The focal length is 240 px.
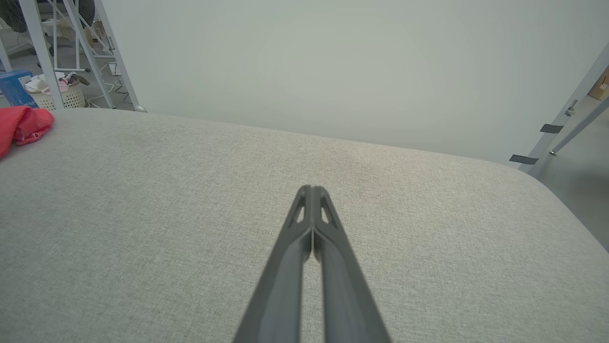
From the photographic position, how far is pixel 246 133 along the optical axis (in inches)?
17.69

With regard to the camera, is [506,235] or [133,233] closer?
[133,233]

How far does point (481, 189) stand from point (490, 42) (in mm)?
327

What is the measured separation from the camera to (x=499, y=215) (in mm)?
311

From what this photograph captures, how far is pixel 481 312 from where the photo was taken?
0.680ft

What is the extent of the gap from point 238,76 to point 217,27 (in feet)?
0.400

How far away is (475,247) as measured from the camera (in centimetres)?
26.3

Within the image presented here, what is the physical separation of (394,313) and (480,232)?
166 millimetres

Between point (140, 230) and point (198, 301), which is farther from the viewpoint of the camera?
point (140, 230)

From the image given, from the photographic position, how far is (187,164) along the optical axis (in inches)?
13.53

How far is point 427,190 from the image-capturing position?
1.115 ft

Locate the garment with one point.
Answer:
[21, 124]

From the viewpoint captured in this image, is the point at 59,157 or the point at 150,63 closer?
the point at 59,157

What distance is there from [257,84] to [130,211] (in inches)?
18.58

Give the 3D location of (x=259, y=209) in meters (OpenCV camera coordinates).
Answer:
(-0.053, 0.047, 0.284)

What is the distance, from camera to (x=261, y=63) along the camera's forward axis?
0.602 m

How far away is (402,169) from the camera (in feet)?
1.244

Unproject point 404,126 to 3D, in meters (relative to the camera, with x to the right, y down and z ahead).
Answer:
(0.266, -0.115, 0.613)
